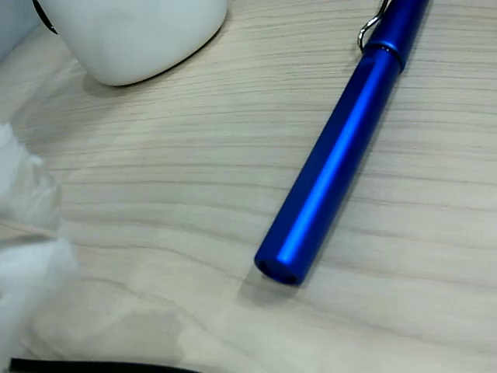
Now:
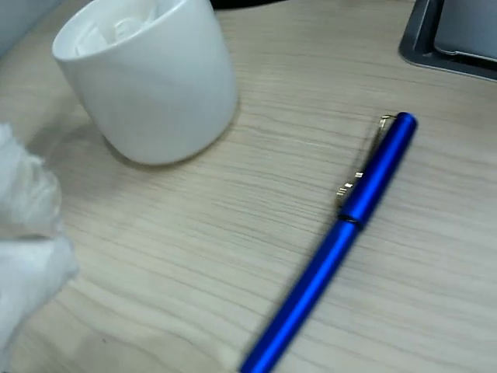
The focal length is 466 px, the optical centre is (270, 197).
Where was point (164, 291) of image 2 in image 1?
[143, 198]
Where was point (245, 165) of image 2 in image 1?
[242, 55]
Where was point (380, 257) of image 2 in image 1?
[433, 94]
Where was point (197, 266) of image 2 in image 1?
[188, 158]
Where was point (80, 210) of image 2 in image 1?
[51, 152]
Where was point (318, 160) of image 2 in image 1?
[330, 31]
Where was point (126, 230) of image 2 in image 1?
[101, 150]
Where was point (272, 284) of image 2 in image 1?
[292, 150]
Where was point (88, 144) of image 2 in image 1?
[65, 97]
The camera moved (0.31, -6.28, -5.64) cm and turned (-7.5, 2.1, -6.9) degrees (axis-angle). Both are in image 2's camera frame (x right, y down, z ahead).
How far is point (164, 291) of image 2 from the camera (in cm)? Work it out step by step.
In image 1: (143, 198)
Lens distortion: too large to triangulate
Depth by eye ≈ 19.0 cm
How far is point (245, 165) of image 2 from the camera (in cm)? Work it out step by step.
In image 1: (242, 55)
Lens distortion: too large to triangulate
Depth by eye ≈ 21.9 cm
